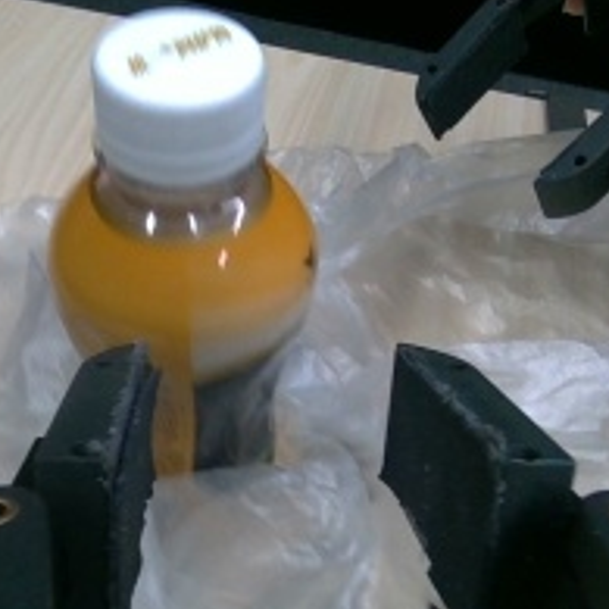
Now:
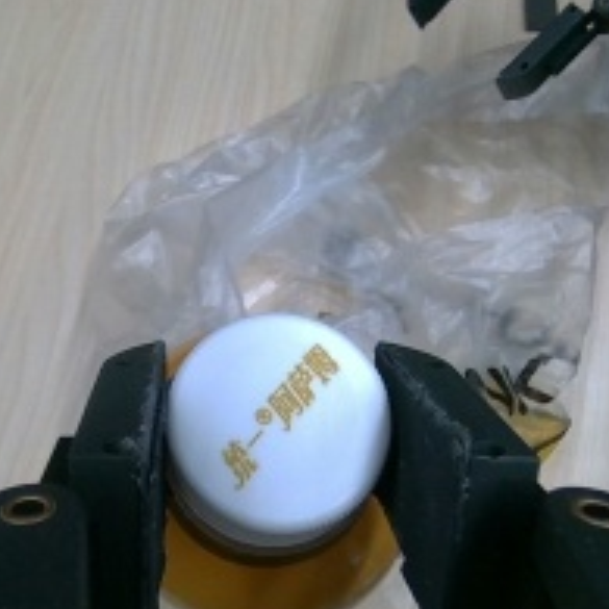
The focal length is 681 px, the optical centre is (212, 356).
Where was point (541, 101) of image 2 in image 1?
[587, 215]
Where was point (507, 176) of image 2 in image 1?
[527, 306]
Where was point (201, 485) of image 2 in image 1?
moved
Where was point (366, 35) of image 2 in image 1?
[354, 120]
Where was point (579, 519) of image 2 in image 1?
on the gripper
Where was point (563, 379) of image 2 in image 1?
out of view
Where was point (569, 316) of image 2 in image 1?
out of view
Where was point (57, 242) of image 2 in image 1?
out of view
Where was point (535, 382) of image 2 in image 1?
out of view
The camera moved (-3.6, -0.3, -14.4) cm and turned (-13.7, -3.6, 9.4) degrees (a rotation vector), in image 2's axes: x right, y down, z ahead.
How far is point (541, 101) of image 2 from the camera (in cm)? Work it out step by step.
Match in image 1: (587, 215)
Lens distortion: small
With the camera's turn undone = (587, 215) rotated by (13.7, 3.6, -9.4) degrees = (639, -51)
Parallax in y = -51 - 101 = -152 px
Pixels from centre = -51 - 356 = -407 px
Depth = (focal length * move down - pixels from centre * move ahead) / parallax = (681 * (-0.3) - (-407) * (-14.4)) / (-152) = (-204.3 - 5860.8) / (-152) = -6065.1 / (-152) = 39.9 cm
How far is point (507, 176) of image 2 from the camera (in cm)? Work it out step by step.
Match in image 1: (527, 306)
Lens distortion: small
With the camera's turn undone = (527, 306) rotated by (13.7, 3.6, -9.4) degrees = (573, 71)
Parallax in y = 71 - 176 = -105 px
Pixels from centre = 71 - 356 = -285 px
Depth = (focal length * move down - pixels from centre * move ahead) / parallax = (681 * (-0.3) - (-285) * (-14.4)) / (-105) = (-204.3 - 4104) / (-105) = -4308.3 / (-105) = 41.0 cm
